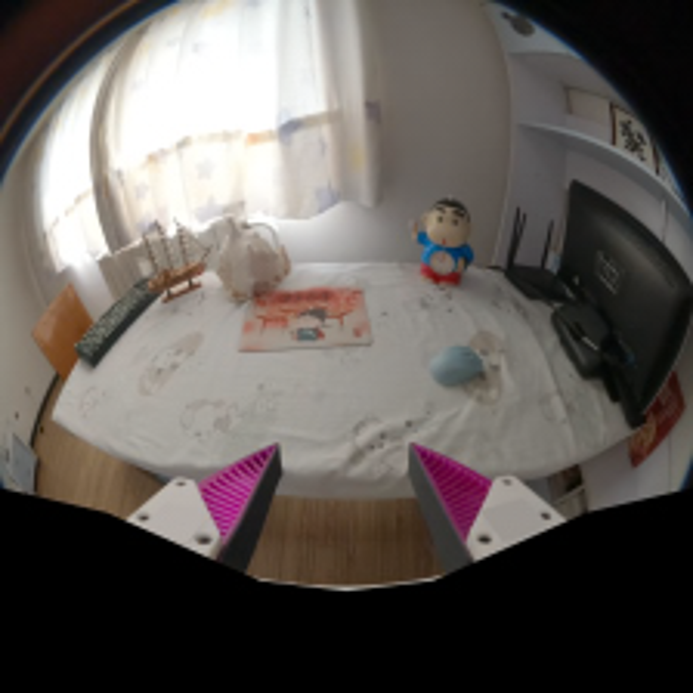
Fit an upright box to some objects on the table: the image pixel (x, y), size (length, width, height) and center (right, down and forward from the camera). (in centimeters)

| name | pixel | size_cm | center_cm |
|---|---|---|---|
| light blue computer mouse | [453, 366] | [9.2, 5.1, 3.9] | [19.0, 3.6, 43.6] |

